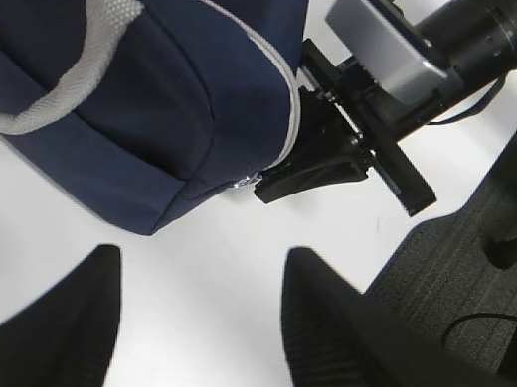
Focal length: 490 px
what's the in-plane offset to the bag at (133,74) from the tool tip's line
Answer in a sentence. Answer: The horizontal and vertical correction to target the bag at (133,74) is 2.9 cm left and 4.0 cm up.
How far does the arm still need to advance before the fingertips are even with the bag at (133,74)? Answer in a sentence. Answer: Along the tool axis, the bag at (133,74) sits beyond the tool tip by 9.9 cm.
